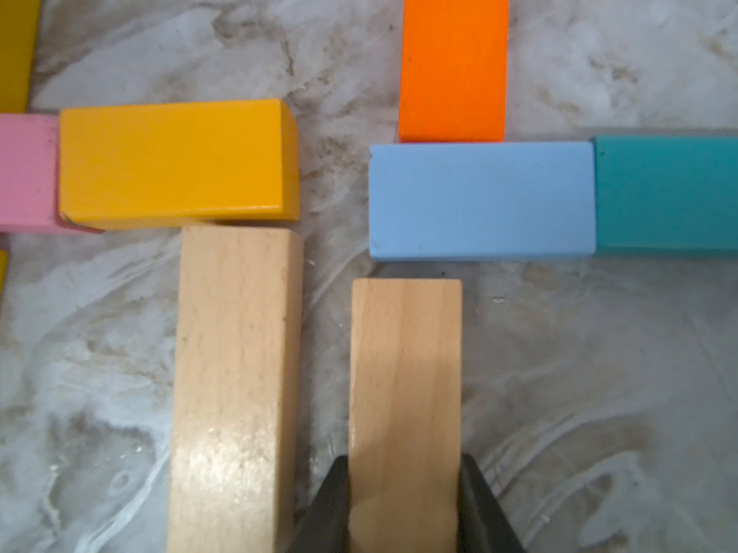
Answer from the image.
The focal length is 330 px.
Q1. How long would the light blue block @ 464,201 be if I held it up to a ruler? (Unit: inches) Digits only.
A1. 2.3

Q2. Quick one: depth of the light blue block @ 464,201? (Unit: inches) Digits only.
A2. 3.3

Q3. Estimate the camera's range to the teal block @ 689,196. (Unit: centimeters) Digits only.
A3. 8.6

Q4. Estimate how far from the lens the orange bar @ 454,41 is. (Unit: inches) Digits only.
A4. 3.5

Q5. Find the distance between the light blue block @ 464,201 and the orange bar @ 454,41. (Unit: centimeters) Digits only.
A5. 4.1

